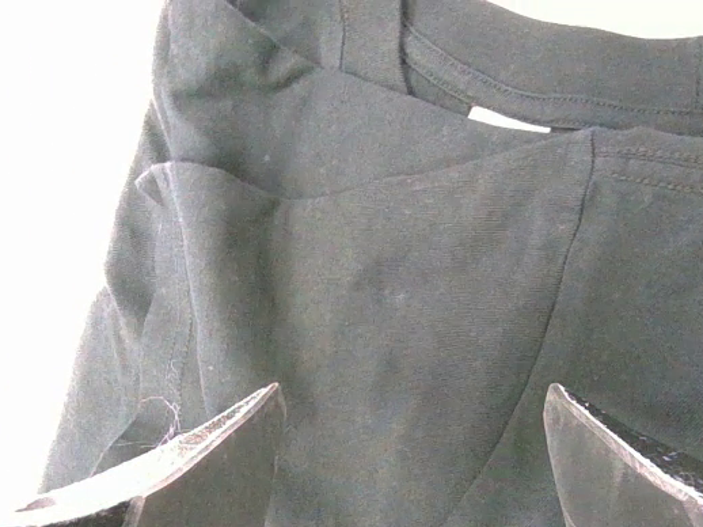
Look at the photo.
From the camera's view, relative to the small white label at (478, 114), the black cloth at (372, 250) is on the left.
The answer for where the small white label at (478, 114) is vertically in the image relative to the black cloth at (372, 250) is up.
